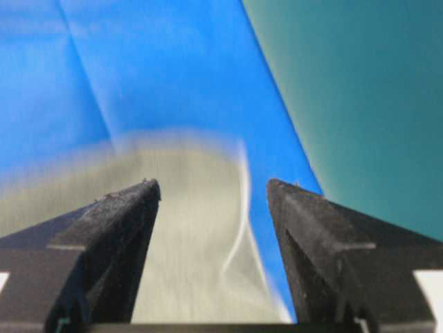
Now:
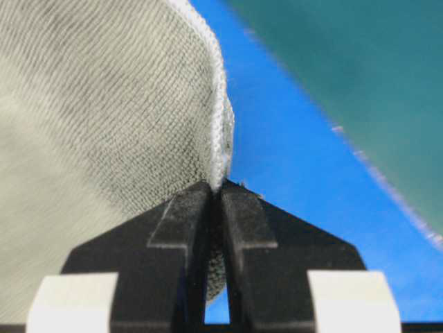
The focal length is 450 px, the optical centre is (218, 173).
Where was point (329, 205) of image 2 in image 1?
out of view
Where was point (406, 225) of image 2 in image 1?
out of view
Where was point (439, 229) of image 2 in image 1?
out of view
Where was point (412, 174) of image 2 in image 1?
out of view
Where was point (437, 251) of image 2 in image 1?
out of view
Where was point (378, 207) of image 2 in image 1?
out of view
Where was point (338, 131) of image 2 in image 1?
out of view
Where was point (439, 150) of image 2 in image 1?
out of view
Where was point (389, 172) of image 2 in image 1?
out of view
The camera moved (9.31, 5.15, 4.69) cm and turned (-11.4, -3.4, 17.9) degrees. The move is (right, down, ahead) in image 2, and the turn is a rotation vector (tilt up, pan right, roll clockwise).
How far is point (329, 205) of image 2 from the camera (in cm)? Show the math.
Same point in image 1: out of view, so can't triangulate
Depth ≈ 27.2 cm
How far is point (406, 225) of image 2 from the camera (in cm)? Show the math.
Same point in image 1: out of view, so can't triangulate
Depth ≈ 27.6 cm
